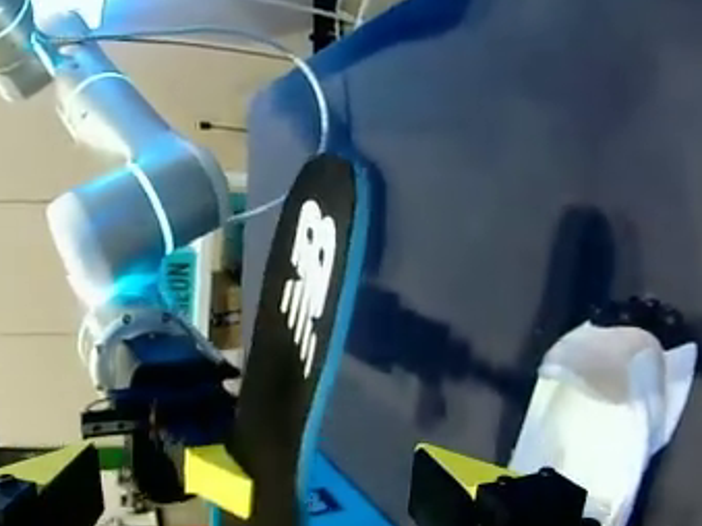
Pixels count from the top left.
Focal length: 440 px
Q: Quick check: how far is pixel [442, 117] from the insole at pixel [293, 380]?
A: 37.1 centimeters.
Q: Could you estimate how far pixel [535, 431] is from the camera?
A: 23.9 centimeters.
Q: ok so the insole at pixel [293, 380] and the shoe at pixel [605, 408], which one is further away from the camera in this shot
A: The shoe.
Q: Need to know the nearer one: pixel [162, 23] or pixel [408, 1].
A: Pixel [408, 1].
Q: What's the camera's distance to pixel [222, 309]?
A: 180.2 centimeters.
